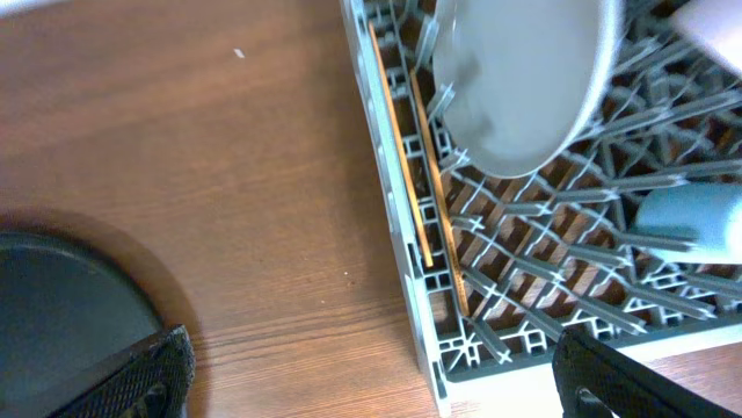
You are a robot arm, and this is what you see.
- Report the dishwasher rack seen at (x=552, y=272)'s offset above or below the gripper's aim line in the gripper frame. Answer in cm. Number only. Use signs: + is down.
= 9.7
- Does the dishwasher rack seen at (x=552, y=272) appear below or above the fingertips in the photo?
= above
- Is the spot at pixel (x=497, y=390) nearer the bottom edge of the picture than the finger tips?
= yes
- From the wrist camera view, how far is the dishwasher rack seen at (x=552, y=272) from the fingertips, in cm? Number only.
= 24.7
